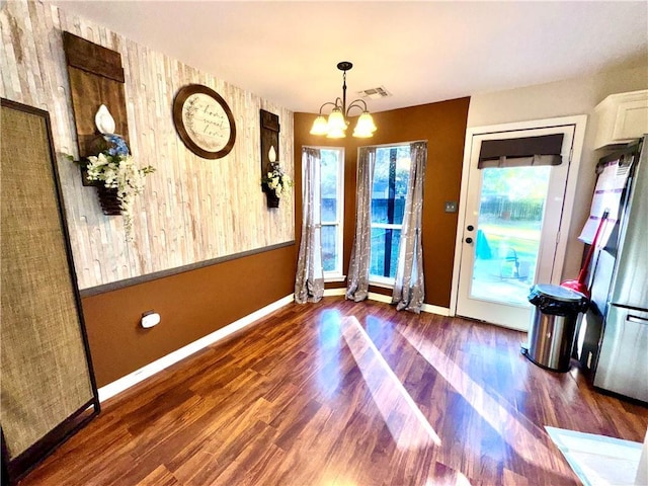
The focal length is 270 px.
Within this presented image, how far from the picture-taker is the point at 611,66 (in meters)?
2.18

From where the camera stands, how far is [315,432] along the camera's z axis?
1642 millimetres

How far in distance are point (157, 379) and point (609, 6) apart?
385cm

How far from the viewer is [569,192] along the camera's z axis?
251cm

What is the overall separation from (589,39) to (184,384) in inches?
150

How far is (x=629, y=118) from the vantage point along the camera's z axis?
6.68ft

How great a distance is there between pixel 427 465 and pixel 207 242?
230 cm

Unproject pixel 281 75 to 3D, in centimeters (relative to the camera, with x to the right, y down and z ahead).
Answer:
(-37, -149, 238)

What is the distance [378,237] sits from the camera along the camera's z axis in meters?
3.72

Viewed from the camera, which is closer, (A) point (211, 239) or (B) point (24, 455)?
(B) point (24, 455)

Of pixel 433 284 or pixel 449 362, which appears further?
pixel 433 284

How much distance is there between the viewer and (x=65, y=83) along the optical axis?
1.60 meters

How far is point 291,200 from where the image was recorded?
348 cm

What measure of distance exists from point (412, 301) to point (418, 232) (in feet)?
2.85

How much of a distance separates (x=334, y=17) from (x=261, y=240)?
2148 mm

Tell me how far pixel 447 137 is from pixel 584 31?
1.33m

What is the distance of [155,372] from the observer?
7.22 ft

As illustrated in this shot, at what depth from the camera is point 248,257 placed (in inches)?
116

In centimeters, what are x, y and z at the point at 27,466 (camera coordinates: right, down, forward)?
(-152, 114, 137)

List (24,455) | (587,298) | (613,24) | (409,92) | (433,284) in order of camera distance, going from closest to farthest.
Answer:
(24,455) < (613,24) < (587,298) < (409,92) < (433,284)

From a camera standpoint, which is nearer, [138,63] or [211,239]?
[138,63]

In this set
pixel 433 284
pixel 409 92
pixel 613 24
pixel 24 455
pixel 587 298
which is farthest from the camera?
pixel 433 284

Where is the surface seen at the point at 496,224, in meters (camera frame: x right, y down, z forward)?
(1.87, -0.20, 2.88)
